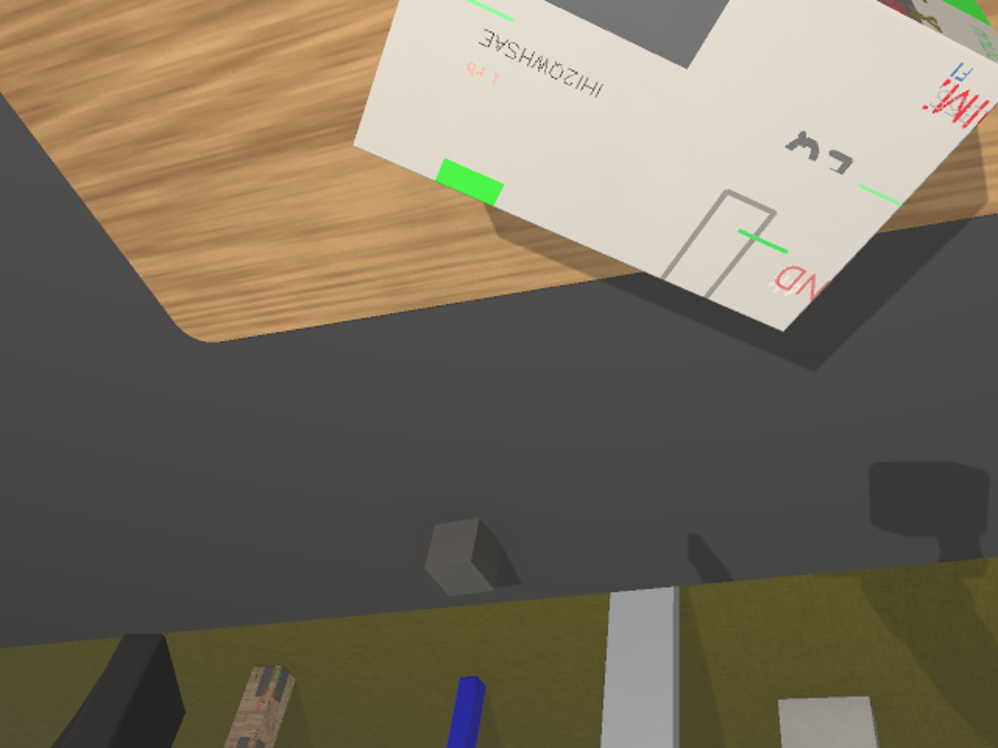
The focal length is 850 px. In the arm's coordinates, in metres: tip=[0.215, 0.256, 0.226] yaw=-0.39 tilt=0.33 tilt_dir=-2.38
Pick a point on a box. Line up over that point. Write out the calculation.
Box: at (688, 125)
Where the gripper would land: (635, 98)
Gap right in the picture: about 0.013 m
Gap up in the picture: about -0.006 m
Picture right, in the arm's axes = (cos(yaw), sin(yaw)) = (cos(-0.39), sin(-0.39)) = (0.925, -0.380)
Picture up, in the arm's axes = (-sin(yaw), cos(yaw)) = (0.380, 0.925)
Move = gap right * picture right + gap up * picture up = 0.013 * (0.925, -0.380) + (-0.006) * (0.380, 0.925) = (0.010, -0.010) m
Target = tip + move = (0.215, 0.256) + (0.010, -0.010) = (0.225, 0.246) m
Length of the move = sqrt(0.010^2 + (-0.010)^2) = 0.014 m
Lined up before the move (within 0.02 m)? 0.014 < 0.02, so yes
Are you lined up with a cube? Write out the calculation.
Cube: at (463, 557)
Where the gripper would land: (635, 98)
Gap right in the picture: about -0.065 m
Gap up in the picture: about -0.296 m
Picture right, in the arm's axes = (cos(yaw), sin(yaw)) = (cos(-0.39), sin(-0.39)) = (0.925, -0.380)
Picture up, in the arm's axes = (-sin(yaw), cos(yaw)) = (0.380, 0.925)
Move = gap right * picture right + gap up * picture up = -0.065 * (0.925, -0.380) + (-0.296) * (0.380, 0.925) = (-0.173, -0.249) m
Target = tip + move = (0.215, 0.256) + (-0.173, -0.249) = (0.042, 0.007) m
Length of the move = sqrt((-0.173)^2 + (-0.249)^2) = 0.303 m
Lined up (within 0.02 m)? 0.303 >= 0.02, so no
